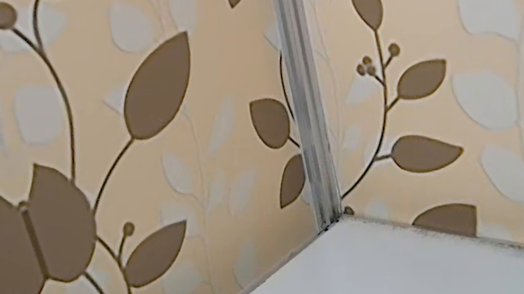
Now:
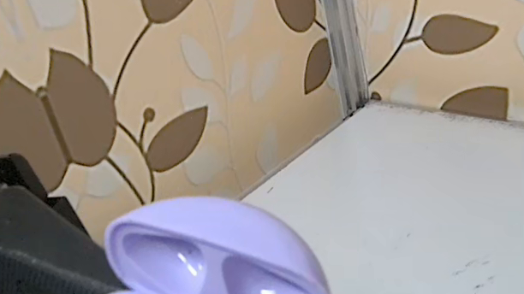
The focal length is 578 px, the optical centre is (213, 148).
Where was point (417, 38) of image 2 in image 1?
[387, 157]
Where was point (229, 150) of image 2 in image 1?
[206, 265]
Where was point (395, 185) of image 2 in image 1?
out of view
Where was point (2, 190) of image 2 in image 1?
out of view
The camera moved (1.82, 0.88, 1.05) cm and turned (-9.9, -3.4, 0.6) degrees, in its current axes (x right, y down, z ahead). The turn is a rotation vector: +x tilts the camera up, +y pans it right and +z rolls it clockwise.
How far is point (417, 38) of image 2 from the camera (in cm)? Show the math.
In image 1: (387, 157)
Lens distortion: small, but non-square pixels can throw off triangulation
Estimated depth ≈ 82.2 cm
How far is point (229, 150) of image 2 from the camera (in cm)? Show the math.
In image 1: (206, 265)
Lens distortion: small, but non-square pixels can throw off triangulation
Estimated depth ≈ 82.3 cm
